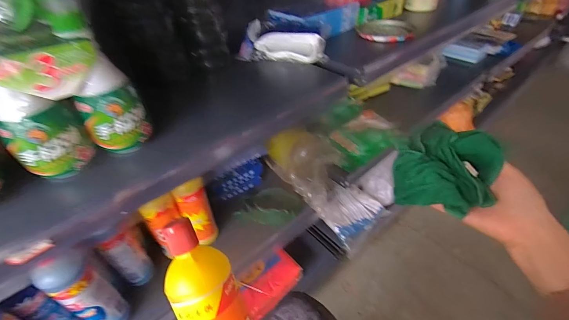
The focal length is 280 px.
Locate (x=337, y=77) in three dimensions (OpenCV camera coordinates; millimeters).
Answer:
(113, -174, 595)

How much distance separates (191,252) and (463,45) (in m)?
1.52

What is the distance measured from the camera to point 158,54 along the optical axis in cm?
49.5

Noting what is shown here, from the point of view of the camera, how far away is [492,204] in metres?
0.32

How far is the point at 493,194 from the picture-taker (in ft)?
1.06

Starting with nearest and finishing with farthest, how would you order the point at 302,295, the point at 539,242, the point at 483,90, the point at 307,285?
the point at 539,242, the point at 302,295, the point at 307,285, the point at 483,90

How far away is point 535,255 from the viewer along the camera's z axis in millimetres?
296

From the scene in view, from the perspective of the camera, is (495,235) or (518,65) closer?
(495,235)

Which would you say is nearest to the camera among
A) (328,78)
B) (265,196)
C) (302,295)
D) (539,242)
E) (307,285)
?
(539,242)

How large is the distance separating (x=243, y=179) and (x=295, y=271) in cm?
30.9

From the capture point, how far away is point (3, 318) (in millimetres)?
370

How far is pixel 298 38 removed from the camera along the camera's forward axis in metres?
0.58

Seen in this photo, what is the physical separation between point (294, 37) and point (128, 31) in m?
0.30

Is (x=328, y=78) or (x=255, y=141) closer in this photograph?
(x=328, y=78)

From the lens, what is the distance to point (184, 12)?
1.644ft

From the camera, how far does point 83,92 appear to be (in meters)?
0.32

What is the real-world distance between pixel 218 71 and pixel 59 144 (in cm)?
33.7

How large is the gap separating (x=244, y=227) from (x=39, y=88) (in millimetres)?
462

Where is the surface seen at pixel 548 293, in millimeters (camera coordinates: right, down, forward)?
(264, 133, 283)

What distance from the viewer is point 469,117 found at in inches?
50.25

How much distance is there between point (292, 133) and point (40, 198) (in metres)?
0.50

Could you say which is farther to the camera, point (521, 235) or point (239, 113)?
point (239, 113)

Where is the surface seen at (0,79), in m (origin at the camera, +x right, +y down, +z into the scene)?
(-0.282, -0.080, 0.281)
